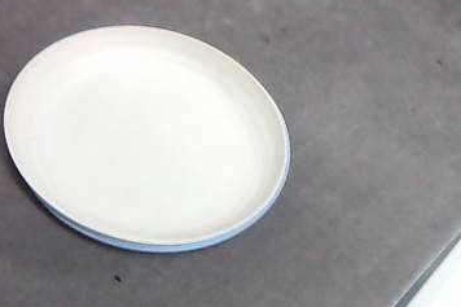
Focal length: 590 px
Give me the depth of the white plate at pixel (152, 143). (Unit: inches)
18.1 inches
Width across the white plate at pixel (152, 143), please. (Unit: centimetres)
20.7 centimetres
